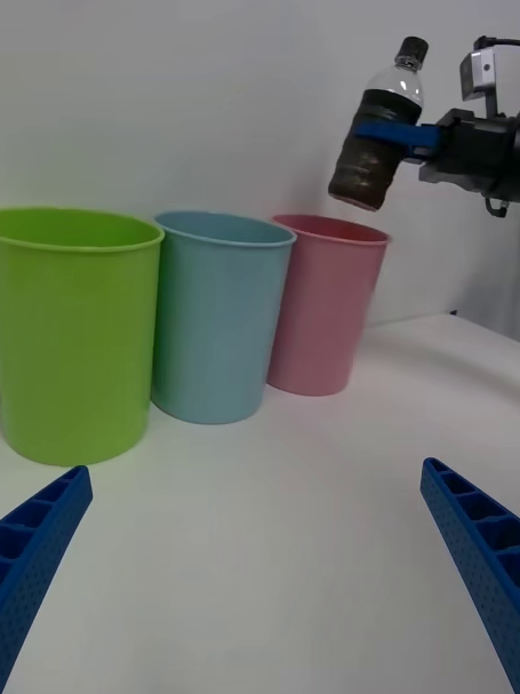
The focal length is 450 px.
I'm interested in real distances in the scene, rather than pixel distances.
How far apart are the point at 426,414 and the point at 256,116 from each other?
1.465ft

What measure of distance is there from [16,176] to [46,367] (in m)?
0.21

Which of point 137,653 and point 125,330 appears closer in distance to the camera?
point 137,653

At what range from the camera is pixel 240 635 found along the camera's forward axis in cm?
29.6

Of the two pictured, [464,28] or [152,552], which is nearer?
[152,552]

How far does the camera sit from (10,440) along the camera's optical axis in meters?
0.42

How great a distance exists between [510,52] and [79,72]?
830 mm

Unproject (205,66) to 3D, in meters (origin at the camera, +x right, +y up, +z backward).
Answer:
(-0.063, 0.320, -0.510)

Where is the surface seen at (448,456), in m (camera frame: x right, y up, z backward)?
(0.214, -0.125, -0.508)

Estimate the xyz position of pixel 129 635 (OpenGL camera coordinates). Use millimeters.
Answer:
(-84, -186, -287)

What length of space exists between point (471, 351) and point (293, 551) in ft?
2.02

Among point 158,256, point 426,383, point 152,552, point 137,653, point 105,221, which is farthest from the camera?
point 426,383

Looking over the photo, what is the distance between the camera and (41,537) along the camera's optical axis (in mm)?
111

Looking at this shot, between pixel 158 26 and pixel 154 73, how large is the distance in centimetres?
4.3

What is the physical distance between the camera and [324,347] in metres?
0.57

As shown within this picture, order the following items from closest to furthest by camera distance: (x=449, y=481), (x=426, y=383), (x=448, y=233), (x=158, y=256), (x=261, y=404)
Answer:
1. (x=449, y=481)
2. (x=158, y=256)
3. (x=261, y=404)
4. (x=426, y=383)
5. (x=448, y=233)

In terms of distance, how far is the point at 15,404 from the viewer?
0.40 m

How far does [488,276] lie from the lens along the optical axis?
1121mm

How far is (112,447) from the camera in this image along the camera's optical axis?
1.420 ft

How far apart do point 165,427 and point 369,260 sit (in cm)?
30.8

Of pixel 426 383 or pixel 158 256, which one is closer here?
pixel 158 256

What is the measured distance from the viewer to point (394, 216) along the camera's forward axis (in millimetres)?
808

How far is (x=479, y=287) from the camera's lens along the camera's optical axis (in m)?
1.11
